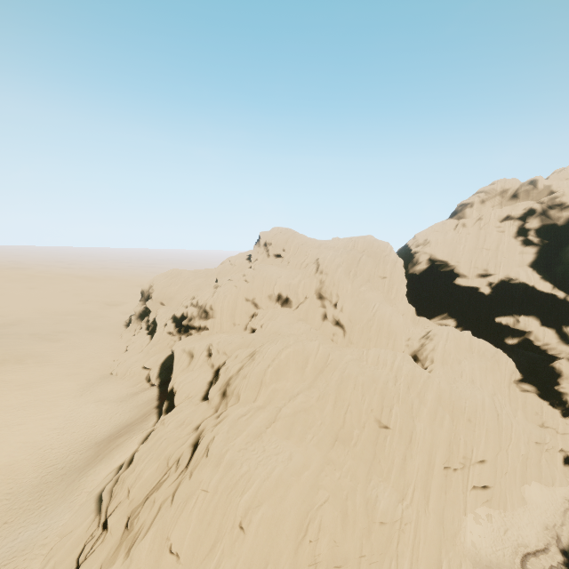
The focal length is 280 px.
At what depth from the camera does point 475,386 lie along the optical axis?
34.4 m

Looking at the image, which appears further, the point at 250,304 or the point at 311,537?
the point at 250,304

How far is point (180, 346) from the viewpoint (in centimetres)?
4100

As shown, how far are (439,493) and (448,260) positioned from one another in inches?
1416

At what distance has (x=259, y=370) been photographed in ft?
81.3

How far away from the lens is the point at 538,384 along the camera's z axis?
39.6 m

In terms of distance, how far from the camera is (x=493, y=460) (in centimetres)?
2952

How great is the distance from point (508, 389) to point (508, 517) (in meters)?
16.2

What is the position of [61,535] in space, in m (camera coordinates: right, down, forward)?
(-16.27, 18.35, 20.78)

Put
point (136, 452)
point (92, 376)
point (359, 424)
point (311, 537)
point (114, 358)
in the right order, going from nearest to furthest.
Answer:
point (311, 537)
point (136, 452)
point (359, 424)
point (92, 376)
point (114, 358)

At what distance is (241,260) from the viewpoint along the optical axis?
191 ft

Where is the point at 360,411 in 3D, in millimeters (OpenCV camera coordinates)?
(7231, 12051, 27062)

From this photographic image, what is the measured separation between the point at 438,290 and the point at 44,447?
5946 cm

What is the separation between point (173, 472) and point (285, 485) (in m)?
7.98

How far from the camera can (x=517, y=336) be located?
4275cm

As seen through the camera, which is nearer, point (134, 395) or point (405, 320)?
point (134, 395)

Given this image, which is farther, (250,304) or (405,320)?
(405,320)

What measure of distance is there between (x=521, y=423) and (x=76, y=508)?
46.8 metres

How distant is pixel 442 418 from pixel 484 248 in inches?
1349

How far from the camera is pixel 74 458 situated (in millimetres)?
28156

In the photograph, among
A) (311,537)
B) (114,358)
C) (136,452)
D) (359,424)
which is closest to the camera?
(311,537)

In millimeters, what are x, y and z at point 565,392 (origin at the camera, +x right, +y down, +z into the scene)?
(36410, 13977, 36812)

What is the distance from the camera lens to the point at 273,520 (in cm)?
1630
